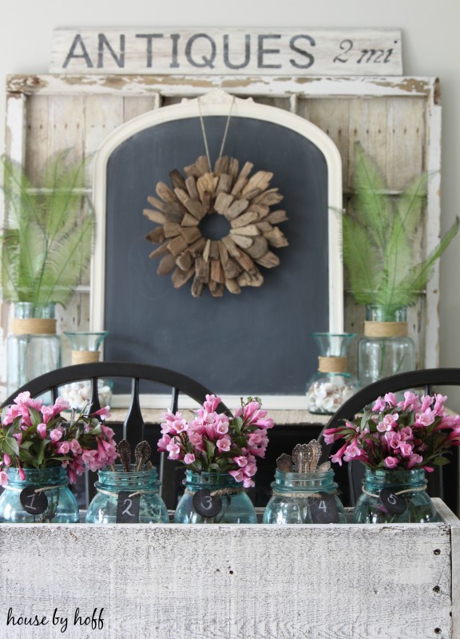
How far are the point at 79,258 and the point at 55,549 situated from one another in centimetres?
195

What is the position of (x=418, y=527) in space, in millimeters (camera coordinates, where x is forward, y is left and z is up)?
(837, -206, -227)

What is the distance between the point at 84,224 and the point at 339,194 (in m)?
0.90

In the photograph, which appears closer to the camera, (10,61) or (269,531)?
(269,531)

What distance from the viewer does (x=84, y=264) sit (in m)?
2.71

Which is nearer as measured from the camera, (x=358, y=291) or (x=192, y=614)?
(x=192, y=614)

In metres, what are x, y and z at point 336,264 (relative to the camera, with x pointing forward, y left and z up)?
(2.65, -0.37, 0.19)

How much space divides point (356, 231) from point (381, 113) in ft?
1.47

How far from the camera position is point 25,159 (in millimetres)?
2754

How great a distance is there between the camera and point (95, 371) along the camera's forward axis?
1539 mm

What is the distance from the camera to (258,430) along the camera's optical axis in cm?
97

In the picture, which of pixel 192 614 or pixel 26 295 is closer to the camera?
pixel 192 614

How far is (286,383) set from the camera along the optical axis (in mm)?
2672

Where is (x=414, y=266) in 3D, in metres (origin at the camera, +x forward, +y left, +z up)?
(2.67, -0.64, 0.18)

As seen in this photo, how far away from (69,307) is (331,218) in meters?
0.98

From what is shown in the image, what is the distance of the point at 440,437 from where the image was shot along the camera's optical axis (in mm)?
950

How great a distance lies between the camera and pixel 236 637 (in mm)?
820

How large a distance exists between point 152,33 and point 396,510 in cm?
226

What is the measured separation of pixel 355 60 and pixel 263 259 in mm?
779

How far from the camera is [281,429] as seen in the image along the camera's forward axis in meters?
2.38

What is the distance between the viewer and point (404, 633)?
2.69 feet
